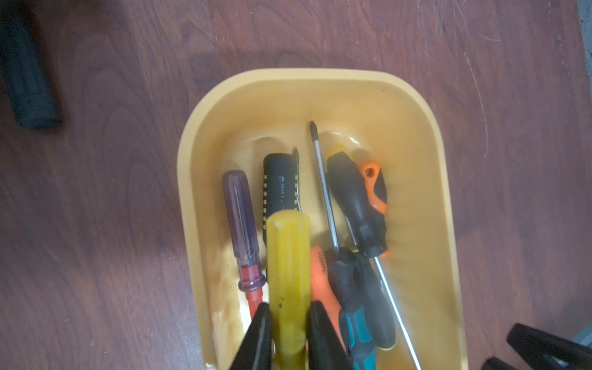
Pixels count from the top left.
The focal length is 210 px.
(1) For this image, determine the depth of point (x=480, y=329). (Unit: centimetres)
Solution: 23.7
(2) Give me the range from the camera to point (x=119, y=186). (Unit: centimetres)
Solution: 14.7
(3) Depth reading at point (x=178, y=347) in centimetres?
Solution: 15.6
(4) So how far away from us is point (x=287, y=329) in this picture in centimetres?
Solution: 6.7
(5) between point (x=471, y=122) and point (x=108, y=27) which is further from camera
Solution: point (x=471, y=122)
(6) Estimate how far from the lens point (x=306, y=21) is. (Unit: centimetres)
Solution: 18.5
